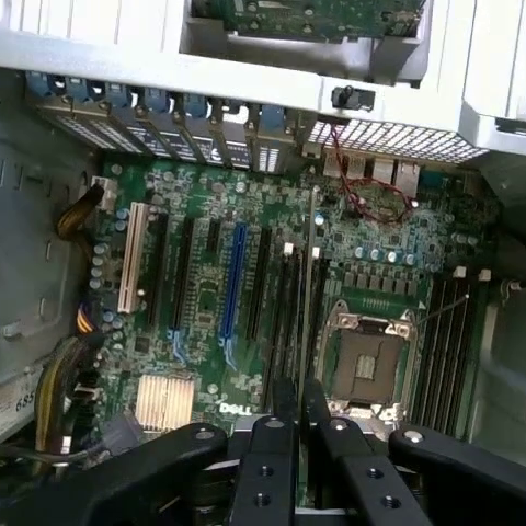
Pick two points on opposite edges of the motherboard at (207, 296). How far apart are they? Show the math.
Actual size ≈ 27.8 cm
Edge pixels: (88, 294), (430, 301)
Size in the image = sqrt((430 - 88)^2 + (301 - 294)^2) = 342 px
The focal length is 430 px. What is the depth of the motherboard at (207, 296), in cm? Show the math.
Depth = focal length * actual size / size in the image = 430 * 27.8 / 342 = 35.0 cm
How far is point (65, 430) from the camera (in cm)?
30.6
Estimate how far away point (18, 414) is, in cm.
28.5
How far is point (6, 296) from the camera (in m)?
0.249
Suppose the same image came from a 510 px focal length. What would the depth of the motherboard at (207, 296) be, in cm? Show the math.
Depth = focal length * actual size / size in the image = 510 * 27.8 / 342 = 41.5 cm
